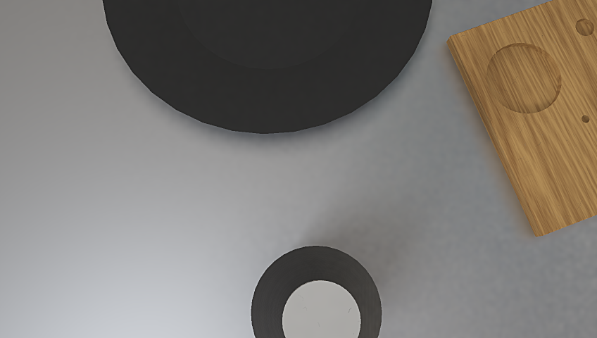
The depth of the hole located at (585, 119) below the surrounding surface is 0.4 cm.
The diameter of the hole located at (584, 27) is 1.4 cm.
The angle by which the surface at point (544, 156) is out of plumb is 90 degrees.
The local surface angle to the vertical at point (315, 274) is 29 degrees.
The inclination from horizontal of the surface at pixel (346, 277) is 61 degrees.
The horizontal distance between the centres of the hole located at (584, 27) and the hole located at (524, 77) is 6.3 cm.
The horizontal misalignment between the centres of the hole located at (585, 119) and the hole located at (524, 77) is 5.2 cm.
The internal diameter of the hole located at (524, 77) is 5.5 cm.
